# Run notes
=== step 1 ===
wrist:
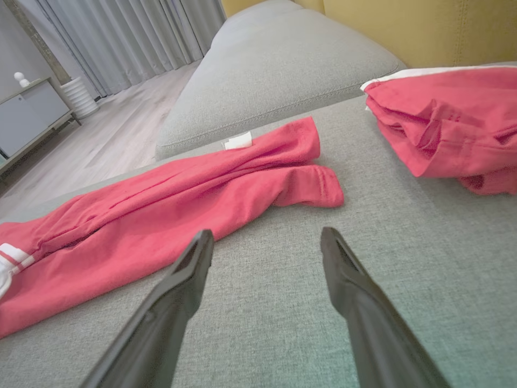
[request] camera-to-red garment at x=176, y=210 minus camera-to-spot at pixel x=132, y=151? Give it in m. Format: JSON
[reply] {"result_m": -1.392}
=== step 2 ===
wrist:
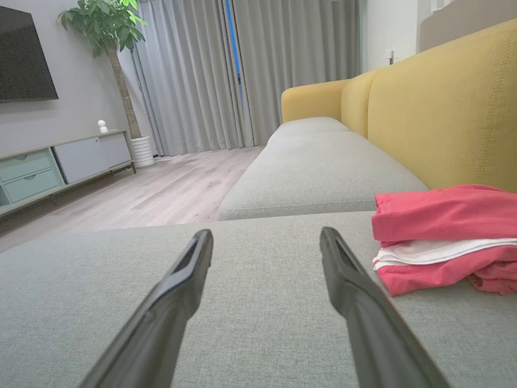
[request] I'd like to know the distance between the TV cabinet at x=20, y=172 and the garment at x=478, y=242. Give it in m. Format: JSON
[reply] {"result_m": 2.501}
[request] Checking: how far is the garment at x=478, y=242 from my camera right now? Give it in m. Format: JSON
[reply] {"result_m": 0.237}
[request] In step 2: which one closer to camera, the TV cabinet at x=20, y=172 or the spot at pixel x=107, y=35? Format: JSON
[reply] {"result": "TV cabinet at x=20, y=172"}
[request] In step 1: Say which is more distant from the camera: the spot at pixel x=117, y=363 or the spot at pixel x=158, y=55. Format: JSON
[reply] {"result": "spot at pixel x=158, y=55"}
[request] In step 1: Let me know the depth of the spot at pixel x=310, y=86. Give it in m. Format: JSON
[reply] {"result_m": 0.509}
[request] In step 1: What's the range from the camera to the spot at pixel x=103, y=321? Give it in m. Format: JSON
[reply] {"result_m": 0.181}
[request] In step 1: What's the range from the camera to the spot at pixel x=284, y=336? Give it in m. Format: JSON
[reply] {"result_m": 0.137}
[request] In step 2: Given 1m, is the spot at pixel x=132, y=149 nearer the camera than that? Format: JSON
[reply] {"result": false}
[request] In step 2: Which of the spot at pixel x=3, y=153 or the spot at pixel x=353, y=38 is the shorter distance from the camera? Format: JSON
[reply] {"result": "spot at pixel x=3, y=153"}
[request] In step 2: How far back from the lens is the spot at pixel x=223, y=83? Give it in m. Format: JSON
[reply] {"result_m": 3.663}
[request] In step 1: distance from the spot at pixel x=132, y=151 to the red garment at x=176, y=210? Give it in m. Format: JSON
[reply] {"result_m": 1.572}
